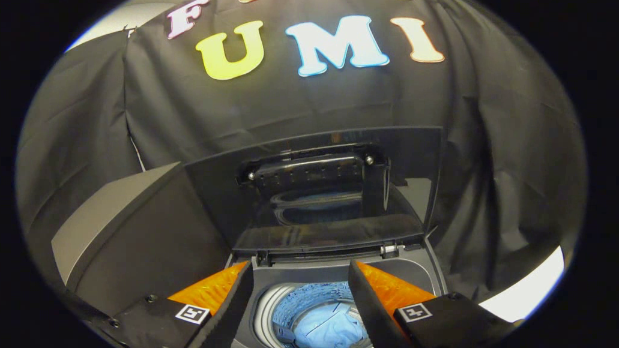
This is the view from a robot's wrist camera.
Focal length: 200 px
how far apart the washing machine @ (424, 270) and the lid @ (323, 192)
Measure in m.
0.203
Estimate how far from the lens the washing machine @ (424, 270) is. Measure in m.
0.216
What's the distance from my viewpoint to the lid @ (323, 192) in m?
0.258
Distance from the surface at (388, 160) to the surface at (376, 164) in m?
0.017
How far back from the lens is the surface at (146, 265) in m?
0.166
